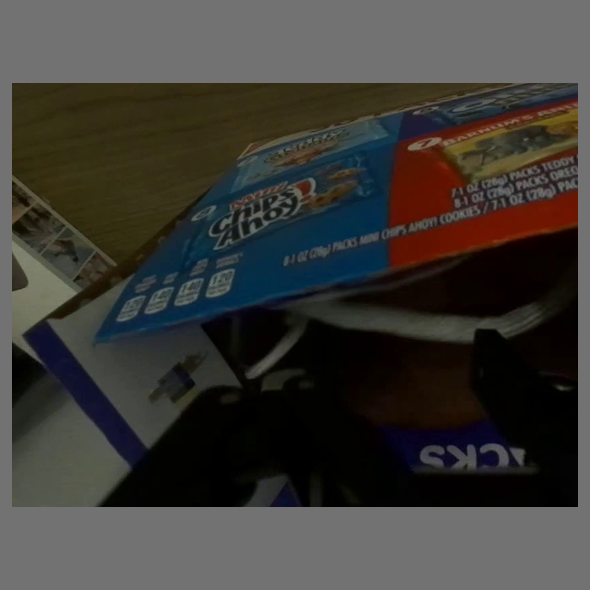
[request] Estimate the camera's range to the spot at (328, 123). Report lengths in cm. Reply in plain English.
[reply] It's about 37 cm away.
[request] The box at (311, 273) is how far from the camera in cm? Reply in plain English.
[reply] It's roughly 17 cm from the lens.
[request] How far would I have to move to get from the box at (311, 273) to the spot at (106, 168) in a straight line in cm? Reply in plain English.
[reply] Approximately 33 cm.
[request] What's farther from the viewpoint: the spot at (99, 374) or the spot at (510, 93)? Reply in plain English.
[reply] I think the spot at (510, 93).
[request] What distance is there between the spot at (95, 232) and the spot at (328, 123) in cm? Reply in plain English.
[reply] I'd say 25 cm.
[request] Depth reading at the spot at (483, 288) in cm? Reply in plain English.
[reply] I'd estimate 36 cm.
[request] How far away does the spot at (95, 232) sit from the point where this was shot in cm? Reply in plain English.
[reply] The camera is 48 cm from the spot at (95, 232).
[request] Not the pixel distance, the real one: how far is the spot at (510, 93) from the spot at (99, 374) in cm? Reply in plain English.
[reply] Roughly 26 cm.
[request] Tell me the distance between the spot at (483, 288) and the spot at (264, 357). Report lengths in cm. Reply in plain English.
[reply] Estimated: 17 cm.
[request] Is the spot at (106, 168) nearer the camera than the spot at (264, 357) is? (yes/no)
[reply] no
